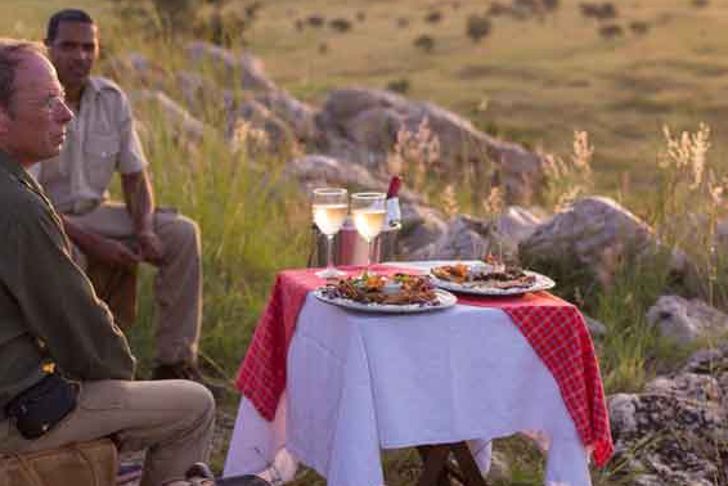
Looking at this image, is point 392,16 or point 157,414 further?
point 392,16

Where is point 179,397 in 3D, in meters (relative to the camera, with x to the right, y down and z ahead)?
(-0.53, 0.44, 4.08)

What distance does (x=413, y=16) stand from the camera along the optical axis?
38897 mm

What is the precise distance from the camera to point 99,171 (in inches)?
255

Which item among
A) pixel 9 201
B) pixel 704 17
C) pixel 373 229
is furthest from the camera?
pixel 704 17

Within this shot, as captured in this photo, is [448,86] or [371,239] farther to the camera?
[448,86]

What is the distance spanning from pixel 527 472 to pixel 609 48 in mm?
27388

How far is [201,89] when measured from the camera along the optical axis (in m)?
9.33

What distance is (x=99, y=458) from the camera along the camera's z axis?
385 centimetres

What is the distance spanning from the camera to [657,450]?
5490mm

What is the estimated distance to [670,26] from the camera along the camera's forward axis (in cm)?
3493

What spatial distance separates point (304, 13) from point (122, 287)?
34.1 meters

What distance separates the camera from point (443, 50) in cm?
3192

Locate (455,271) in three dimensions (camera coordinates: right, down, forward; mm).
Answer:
(302, 95, 4740)

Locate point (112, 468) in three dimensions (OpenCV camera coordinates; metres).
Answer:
(-0.68, 0.61, 3.86)

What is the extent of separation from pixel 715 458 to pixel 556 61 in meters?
24.8

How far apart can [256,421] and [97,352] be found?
1.03m

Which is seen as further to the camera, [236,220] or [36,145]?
[236,220]

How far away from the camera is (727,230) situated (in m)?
7.66

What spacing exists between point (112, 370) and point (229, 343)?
2864mm

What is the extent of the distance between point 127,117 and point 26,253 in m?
2.89

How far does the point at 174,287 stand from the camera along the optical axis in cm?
639

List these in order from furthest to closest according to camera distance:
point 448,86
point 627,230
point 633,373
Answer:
point 448,86 > point 627,230 > point 633,373
